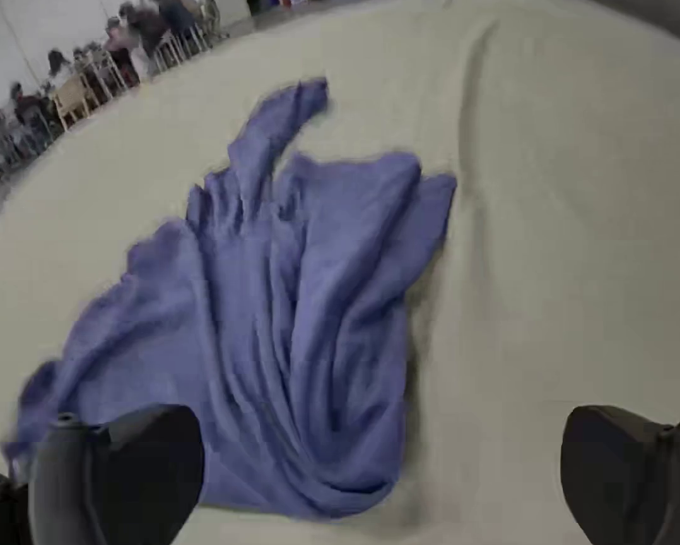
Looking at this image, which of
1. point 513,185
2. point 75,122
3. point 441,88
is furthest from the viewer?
point 75,122

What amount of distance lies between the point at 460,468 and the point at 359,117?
0.40 meters

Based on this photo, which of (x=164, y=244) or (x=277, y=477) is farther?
(x=164, y=244)

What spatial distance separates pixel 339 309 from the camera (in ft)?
0.76

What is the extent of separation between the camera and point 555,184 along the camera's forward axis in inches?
10.31

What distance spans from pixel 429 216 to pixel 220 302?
18.5cm

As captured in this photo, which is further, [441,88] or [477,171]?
[441,88]

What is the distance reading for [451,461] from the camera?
171 mm

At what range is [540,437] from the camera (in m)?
0.16

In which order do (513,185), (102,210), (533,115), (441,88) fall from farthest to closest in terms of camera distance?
(102,210) > (441,88) > (533,115) > (513,185)

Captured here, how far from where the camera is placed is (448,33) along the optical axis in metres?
0.57

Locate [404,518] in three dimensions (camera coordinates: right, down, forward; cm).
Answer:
(3.0, 13.0, 15.9)

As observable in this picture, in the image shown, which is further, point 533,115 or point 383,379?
point 533,115

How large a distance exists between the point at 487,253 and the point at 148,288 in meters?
0.30

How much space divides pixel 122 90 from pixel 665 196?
6.00 m

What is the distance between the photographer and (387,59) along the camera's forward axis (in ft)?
1.79

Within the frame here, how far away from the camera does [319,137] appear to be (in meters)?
0.42

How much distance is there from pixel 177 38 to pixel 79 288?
5.17 meters

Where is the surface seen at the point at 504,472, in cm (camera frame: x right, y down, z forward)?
(8.2, 10.7, 15.7)

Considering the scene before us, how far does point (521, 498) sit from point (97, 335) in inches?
14.37

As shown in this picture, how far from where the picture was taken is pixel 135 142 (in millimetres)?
686

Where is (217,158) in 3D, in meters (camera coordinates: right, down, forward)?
(-0.178, -0.158, 0.477)

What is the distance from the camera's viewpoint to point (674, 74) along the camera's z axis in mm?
307
